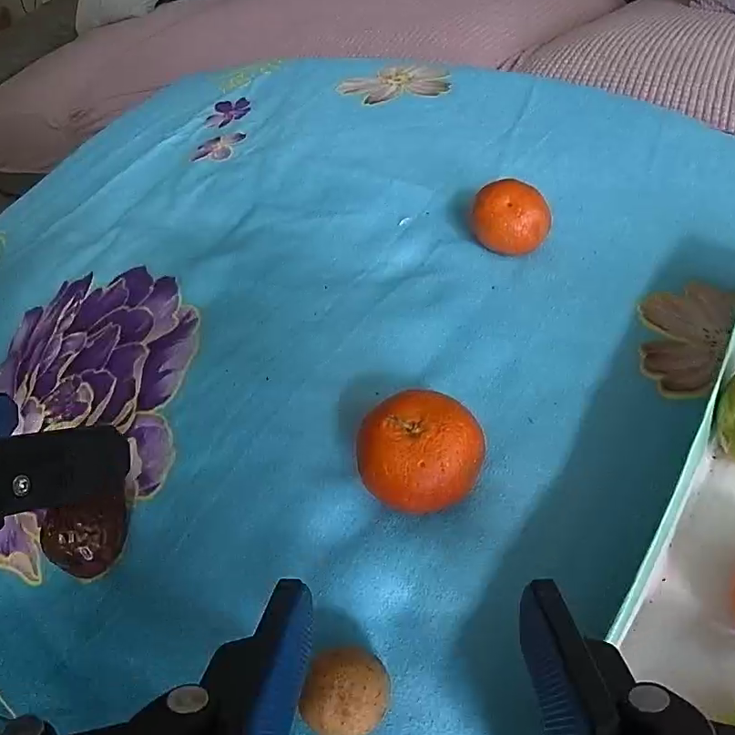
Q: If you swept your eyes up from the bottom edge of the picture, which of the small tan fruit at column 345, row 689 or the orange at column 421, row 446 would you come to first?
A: the small tan fruit
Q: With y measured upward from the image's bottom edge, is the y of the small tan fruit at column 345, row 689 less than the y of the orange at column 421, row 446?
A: yes
